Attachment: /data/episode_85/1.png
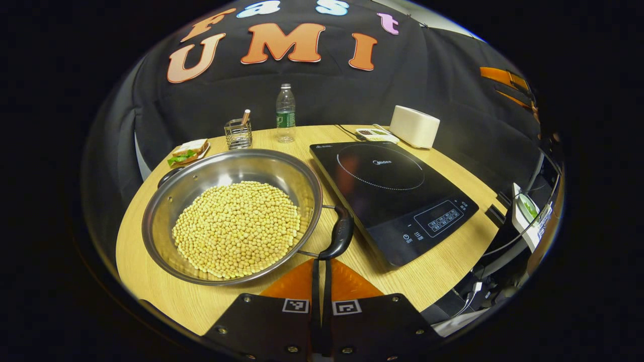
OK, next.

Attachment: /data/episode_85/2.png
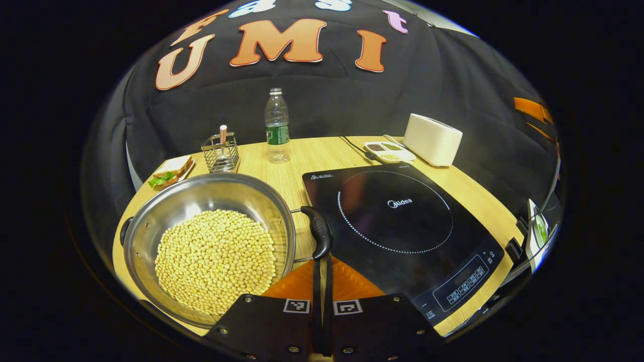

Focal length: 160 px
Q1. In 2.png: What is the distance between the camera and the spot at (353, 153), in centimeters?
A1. 51.1

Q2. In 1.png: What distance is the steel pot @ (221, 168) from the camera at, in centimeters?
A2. 28.7

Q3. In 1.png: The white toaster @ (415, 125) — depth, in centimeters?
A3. 50.1

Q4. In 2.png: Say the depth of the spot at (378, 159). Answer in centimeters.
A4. 44.8

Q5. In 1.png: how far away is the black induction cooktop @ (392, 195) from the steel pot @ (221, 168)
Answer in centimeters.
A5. 33.1

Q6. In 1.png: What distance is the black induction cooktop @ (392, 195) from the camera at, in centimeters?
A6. 24.1

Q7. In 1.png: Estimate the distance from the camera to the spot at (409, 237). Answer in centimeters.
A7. 17.6

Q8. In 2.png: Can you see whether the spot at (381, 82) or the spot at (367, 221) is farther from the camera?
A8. spot at (381, 82)

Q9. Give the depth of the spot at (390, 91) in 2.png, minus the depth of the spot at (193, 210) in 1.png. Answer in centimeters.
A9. 38.9

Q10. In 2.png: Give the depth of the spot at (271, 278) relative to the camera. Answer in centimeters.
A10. 15.6

